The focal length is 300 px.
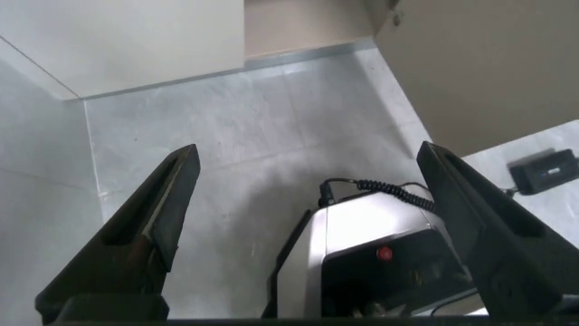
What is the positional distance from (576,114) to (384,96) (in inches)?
20.09

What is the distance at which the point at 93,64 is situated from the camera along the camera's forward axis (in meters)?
0.559

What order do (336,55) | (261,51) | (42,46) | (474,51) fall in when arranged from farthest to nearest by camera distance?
1. (336,55)
2. (261,51)
3. (474,51)
4. (42,46)

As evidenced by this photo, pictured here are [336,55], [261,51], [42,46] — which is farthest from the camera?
[336,55]

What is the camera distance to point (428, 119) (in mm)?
804

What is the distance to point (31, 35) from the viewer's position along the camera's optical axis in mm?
454

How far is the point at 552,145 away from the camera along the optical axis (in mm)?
1022

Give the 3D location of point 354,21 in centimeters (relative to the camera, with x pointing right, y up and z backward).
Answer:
(18.0, 40.3, -80.7)

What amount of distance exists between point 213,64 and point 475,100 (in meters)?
0.592

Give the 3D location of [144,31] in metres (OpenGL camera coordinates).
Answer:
(-0.254, 0.241, -0.516)

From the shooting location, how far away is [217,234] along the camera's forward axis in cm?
78.8

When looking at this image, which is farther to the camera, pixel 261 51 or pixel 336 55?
pixel 336 55

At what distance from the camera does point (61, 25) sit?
45.4 centimetres

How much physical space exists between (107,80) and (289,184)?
1.651 feet

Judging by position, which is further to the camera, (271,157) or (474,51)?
(271,157)

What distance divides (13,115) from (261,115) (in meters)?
0.538

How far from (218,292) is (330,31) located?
74.8 centimetres

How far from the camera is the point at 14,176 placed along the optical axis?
0.476 metres

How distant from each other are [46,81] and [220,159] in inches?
15.96

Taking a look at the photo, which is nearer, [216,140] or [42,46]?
[42,46]

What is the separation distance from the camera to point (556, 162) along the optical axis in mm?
949

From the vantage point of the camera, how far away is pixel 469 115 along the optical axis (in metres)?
0.673

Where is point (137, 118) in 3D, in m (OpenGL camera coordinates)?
(-0.404, 0.133, -0.782)
